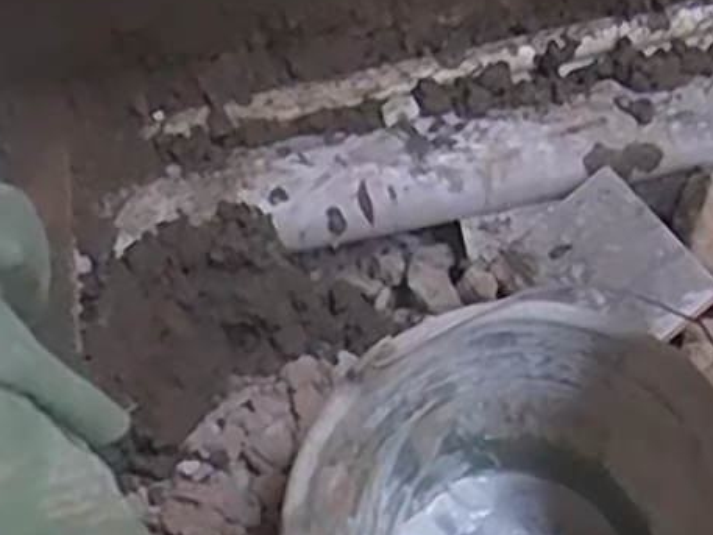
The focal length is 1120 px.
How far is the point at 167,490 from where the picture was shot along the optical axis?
2.418ft

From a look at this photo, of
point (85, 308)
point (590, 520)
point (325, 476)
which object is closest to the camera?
point (325, 476)

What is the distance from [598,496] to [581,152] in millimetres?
262

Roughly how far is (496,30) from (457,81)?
0.049 metres

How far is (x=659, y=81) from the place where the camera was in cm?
83.0

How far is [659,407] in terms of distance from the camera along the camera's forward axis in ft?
2.106

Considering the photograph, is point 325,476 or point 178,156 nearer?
point 325,476

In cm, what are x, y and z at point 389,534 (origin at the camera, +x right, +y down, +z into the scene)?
(2.1, 17.0, 70.6)

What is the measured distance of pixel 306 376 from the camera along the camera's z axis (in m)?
0.798

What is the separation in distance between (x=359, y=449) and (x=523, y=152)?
11.41 inches

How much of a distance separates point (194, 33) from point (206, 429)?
11.37 inches

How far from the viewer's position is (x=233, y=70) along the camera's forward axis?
851 millimetres

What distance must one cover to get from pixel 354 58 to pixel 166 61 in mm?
141

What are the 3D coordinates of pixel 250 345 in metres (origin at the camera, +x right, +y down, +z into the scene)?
(-0.076, 0.057, 0.819)

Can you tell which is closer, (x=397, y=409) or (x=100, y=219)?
(x=397, y=409)

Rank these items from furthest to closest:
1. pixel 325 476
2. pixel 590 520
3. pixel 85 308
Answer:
pixel 85 308 > pixel 590 520 > pixel 325 476

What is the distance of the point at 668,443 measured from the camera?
2.118 ft

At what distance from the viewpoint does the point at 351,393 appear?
0.624 metres

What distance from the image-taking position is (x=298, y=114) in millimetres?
846

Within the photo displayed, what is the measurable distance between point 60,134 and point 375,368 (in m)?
0.348

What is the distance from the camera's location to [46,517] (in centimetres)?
38.3

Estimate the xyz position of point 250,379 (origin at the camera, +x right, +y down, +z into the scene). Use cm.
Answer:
(-7.5, 8.0, 80.4)

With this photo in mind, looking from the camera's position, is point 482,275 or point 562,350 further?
point 482,275
